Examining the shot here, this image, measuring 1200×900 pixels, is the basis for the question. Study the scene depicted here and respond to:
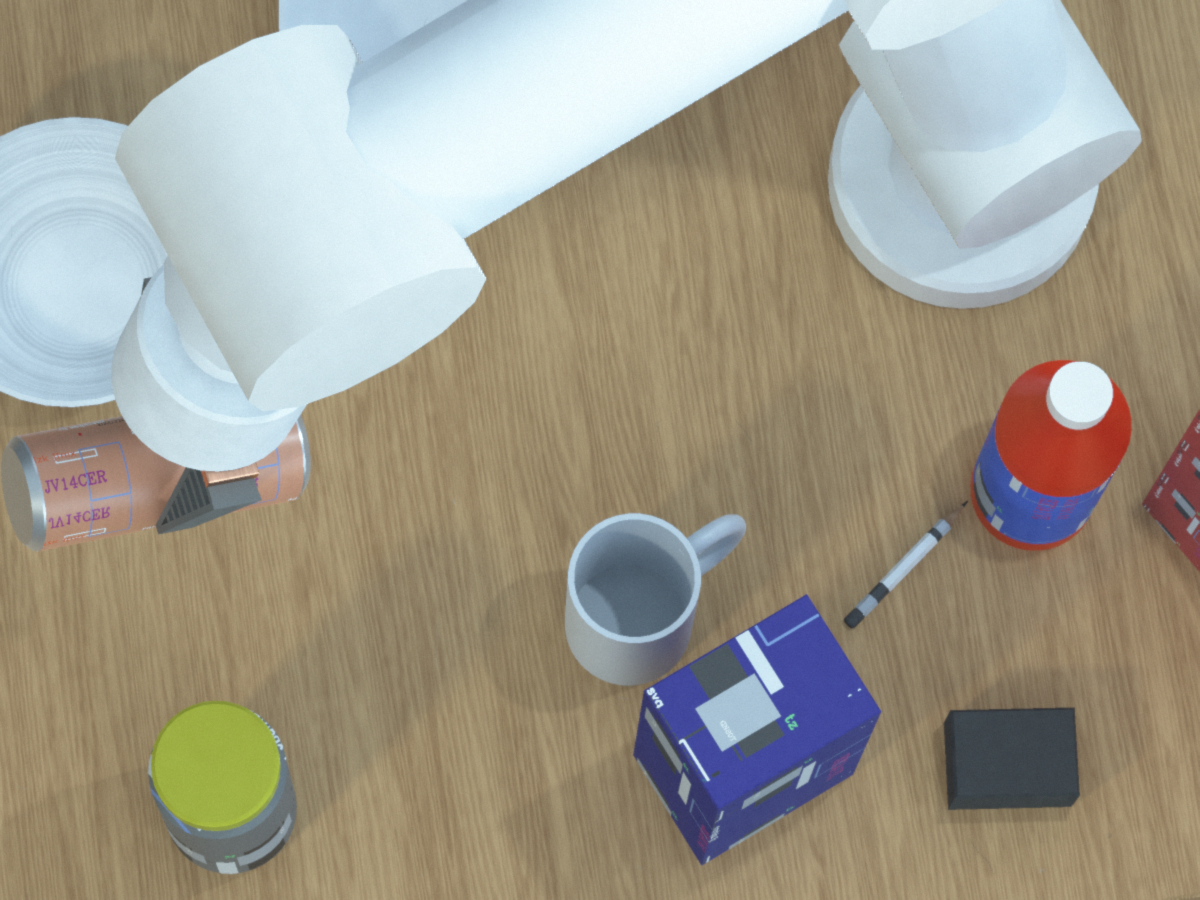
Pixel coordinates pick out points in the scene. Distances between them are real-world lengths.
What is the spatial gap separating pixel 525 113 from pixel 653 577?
1.792 feet

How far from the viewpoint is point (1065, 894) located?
210.0cm

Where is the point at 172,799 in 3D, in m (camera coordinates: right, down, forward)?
(-0.203, 0.166, 1.971)

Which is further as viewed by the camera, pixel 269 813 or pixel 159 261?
pixel 159 261

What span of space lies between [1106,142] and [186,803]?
1.797 ft

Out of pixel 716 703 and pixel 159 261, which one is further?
pixel 159 261

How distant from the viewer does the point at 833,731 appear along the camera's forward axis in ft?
6.41

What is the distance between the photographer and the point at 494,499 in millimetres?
2146

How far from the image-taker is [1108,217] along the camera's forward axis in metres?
2.19

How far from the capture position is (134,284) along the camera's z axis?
7.112 feet

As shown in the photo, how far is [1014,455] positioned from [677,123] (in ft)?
0.98

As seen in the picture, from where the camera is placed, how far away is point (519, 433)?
7.074 feet

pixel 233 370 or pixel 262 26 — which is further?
pixel 262 26

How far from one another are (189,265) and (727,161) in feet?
2.00

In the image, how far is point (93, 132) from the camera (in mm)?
2152

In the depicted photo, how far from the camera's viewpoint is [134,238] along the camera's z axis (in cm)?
217.4

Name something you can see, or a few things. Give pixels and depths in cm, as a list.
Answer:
- block (1011, 758): 208.2 cm
- bottle (1050, 454): 200.7 cm

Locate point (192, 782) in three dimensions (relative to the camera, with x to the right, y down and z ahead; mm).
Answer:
(-194, 158, 1974)
